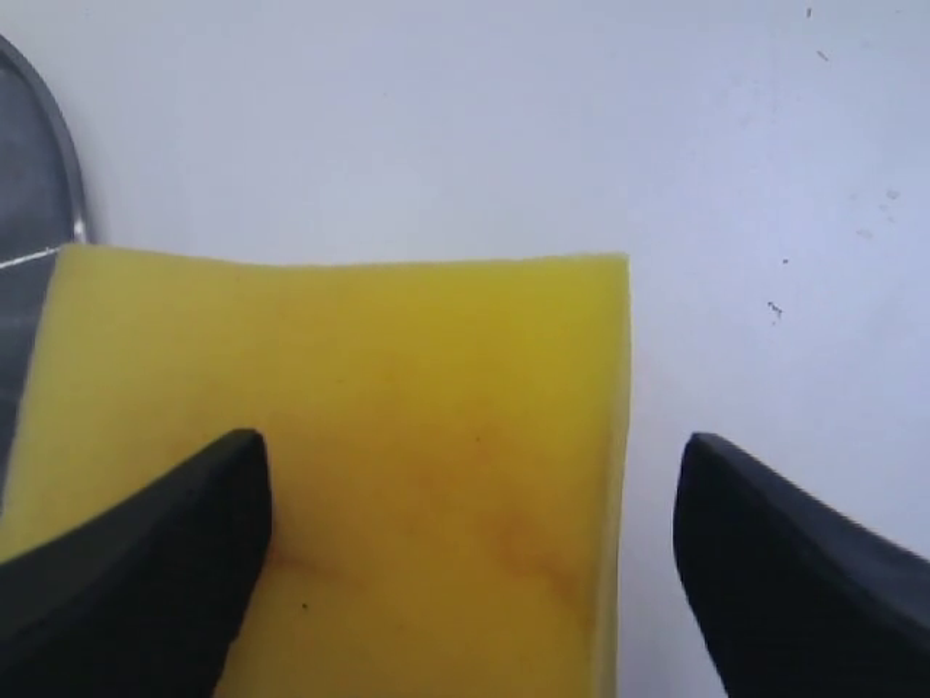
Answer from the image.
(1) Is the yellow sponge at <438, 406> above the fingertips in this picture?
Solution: yes
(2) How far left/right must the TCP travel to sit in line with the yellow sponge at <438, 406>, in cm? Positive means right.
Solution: -0.6
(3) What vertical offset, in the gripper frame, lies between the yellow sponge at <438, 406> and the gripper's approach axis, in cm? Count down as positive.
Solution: -1.5
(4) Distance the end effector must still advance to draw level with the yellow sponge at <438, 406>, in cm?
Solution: 1.3
